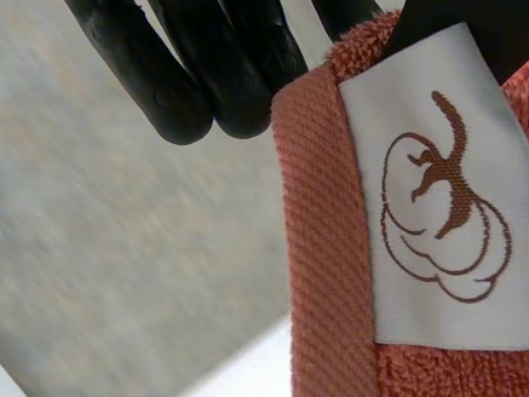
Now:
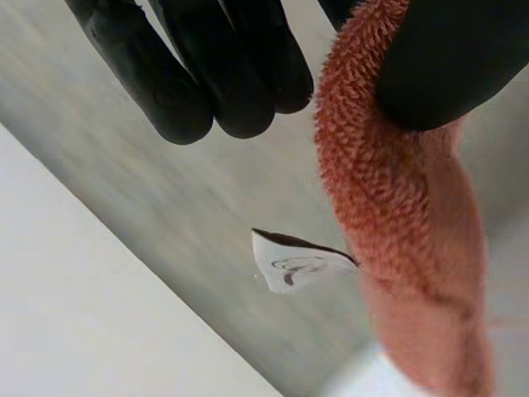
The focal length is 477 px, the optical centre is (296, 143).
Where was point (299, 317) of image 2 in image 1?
[103, 372]
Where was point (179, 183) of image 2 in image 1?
[11, 233]
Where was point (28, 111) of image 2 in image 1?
out of view
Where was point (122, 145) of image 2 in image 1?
out of view
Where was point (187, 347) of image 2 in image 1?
out of view
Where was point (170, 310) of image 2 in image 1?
out of view
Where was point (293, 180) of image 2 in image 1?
[122, 245]
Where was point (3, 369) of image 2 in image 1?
out of view
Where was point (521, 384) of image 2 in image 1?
out of view
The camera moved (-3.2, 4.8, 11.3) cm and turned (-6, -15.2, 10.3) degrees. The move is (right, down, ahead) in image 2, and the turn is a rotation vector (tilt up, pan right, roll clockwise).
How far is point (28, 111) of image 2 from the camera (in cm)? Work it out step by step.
Same point in image 1: out of view, so can't triangulate
Depth by eye ≈ 57.6 cm
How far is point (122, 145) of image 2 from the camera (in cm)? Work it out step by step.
Same point in image 1: out of view, so can't triangulate
Depth by eye ≈ 57.3 cm
